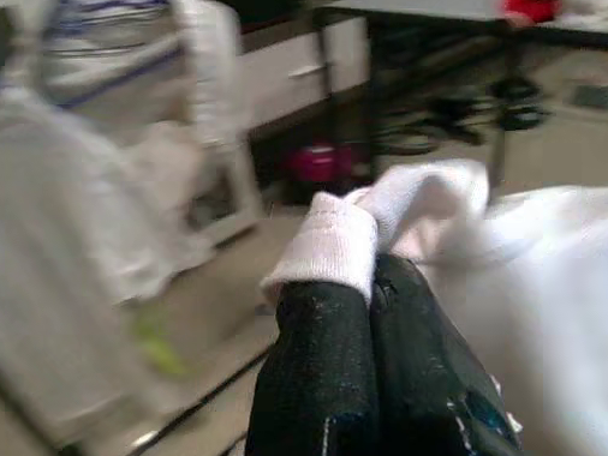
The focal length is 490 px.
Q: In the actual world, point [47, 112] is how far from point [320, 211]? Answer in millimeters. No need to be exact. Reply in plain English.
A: The straight-line distance between point [47, 112] and point [320, 211] is 506mm.
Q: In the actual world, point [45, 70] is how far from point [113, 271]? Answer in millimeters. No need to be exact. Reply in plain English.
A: The straight-line distance between point [45, 70] and point [113, 271] is 265mm.
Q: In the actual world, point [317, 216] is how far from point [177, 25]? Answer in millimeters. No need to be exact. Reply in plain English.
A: The straight-line distance between point [317, 216] and point [177, 25] is 557mm.
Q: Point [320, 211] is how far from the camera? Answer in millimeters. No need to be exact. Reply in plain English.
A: Looking through the camera, point [320, 211] is about 88mm away.
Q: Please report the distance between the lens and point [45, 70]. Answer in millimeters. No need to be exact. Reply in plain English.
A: The distance between the lens and point [45, 70] is 609mm.
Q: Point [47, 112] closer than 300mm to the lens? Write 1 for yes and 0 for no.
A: 0
